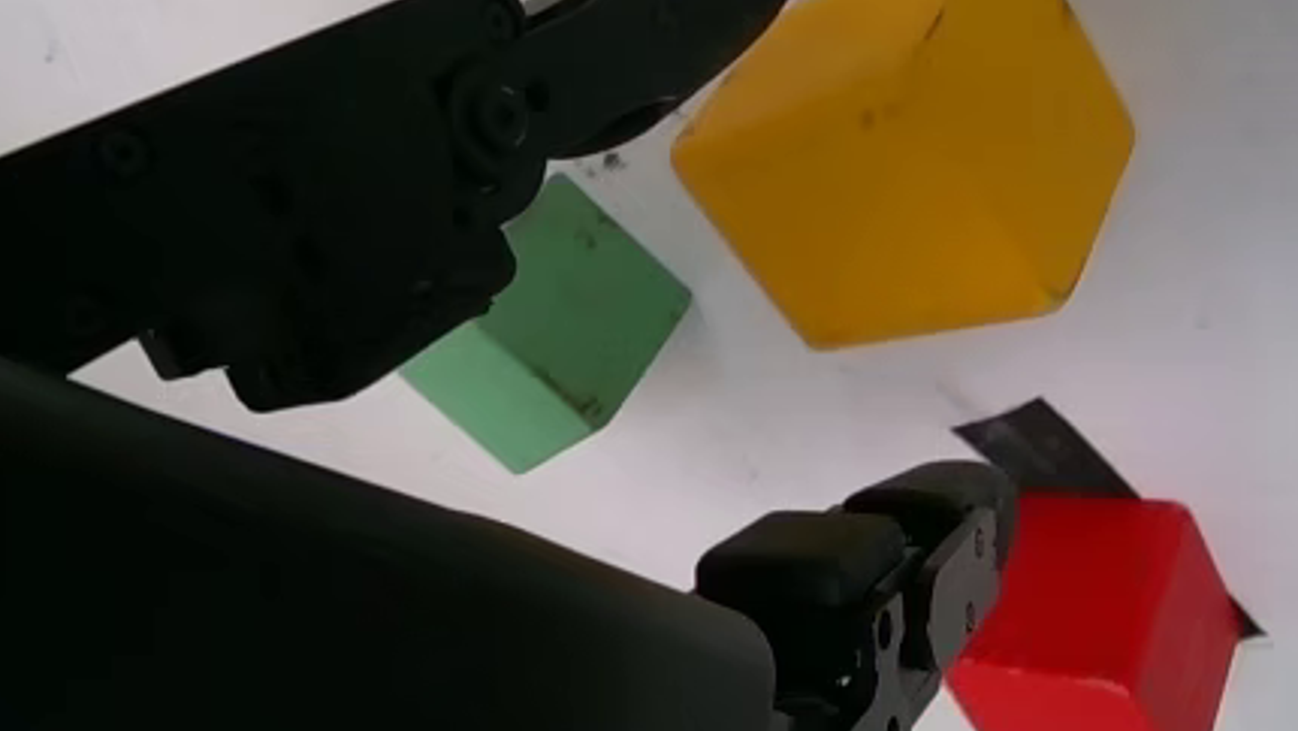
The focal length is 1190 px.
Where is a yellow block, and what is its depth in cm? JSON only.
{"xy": [910, 155], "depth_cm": 16.2}
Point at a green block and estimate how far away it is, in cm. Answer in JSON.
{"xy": [529, 376], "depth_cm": 26.6}
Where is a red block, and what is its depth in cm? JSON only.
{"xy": [1091, 678], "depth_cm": 23.6}
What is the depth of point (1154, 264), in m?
0.22
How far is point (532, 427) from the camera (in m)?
0.28
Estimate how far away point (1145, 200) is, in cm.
21.0
